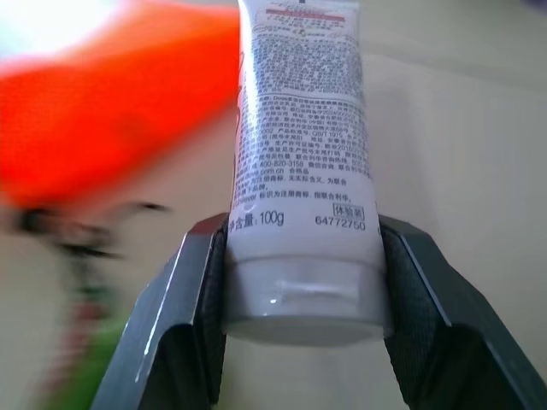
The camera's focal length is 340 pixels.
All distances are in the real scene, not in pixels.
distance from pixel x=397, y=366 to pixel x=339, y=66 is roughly 8.7 cm
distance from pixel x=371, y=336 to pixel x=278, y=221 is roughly 3.4 cm
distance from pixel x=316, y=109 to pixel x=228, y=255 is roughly 4.7 cm
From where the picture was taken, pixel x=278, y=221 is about 7.4 cm away.
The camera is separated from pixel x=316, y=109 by 9.4 cm.
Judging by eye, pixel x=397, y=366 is 7.3 cm from the camera.
